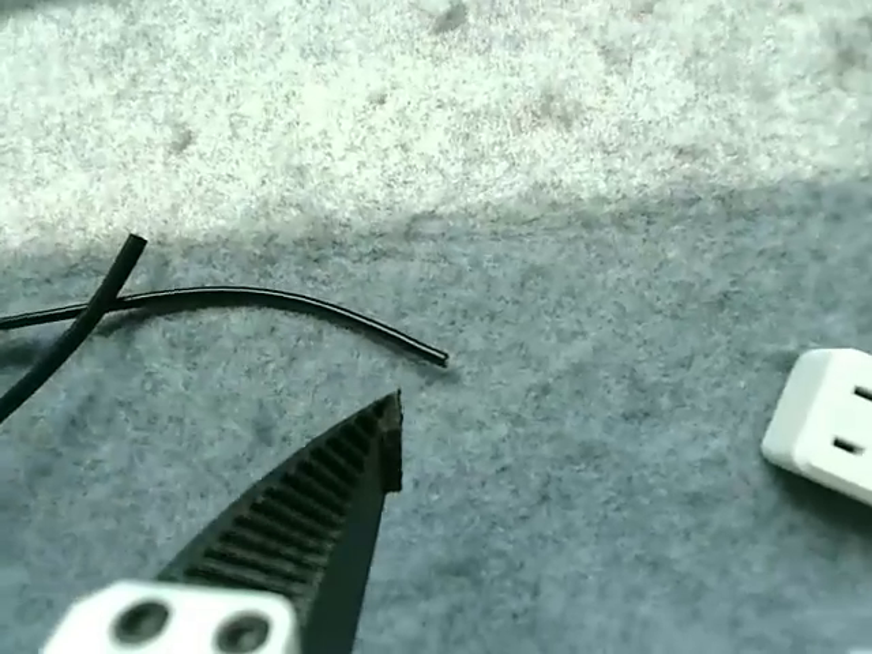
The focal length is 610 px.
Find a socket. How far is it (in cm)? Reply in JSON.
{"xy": [824, 427], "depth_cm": 13.2}
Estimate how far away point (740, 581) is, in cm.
14.8
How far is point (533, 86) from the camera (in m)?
0.168
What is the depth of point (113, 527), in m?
0.171
